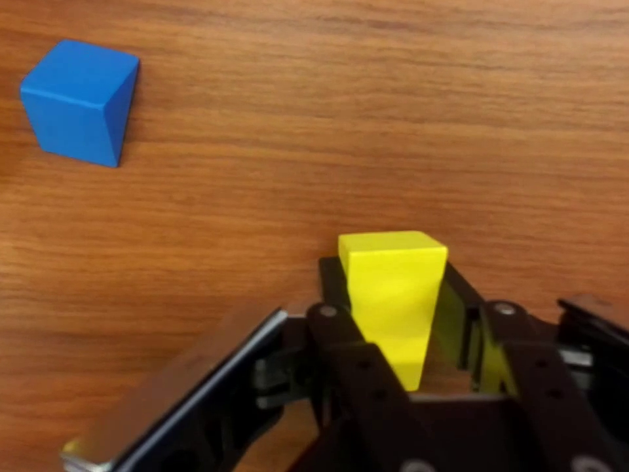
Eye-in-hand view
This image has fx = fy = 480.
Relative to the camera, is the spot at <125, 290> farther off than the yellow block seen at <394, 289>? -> yes
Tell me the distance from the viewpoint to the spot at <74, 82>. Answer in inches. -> approx. 6.4 in
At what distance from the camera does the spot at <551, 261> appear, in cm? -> approx. 17.8 cm
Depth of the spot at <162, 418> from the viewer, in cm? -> approx. 8.7 cm
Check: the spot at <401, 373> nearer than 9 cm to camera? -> no
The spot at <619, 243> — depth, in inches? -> approx. 6.9 in
